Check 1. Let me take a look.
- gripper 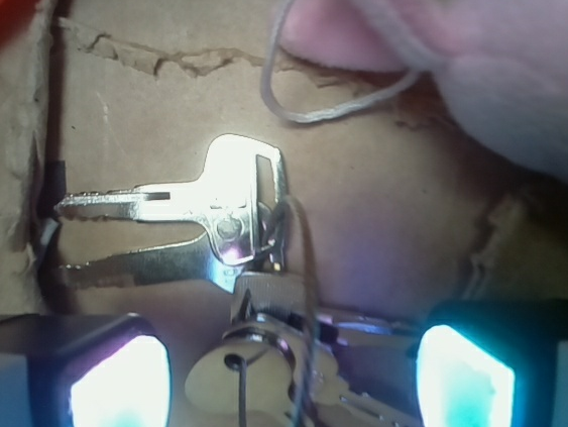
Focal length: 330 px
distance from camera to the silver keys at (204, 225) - 3 inches.
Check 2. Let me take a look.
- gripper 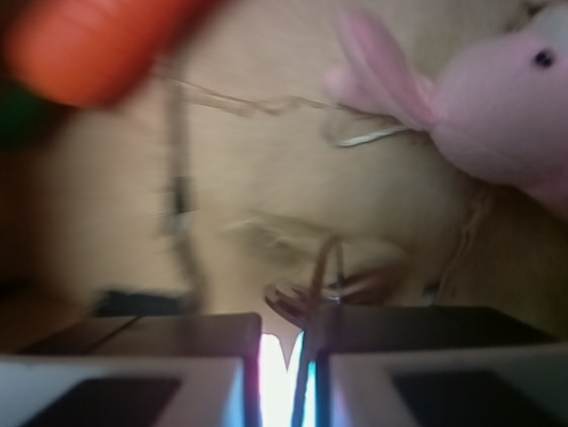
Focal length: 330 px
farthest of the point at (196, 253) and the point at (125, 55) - The point at (196, 253).
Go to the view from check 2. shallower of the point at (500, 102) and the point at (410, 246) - The point at (500, 102).
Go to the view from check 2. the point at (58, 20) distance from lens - 3 inches.
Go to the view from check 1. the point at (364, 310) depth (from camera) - 3 inches.
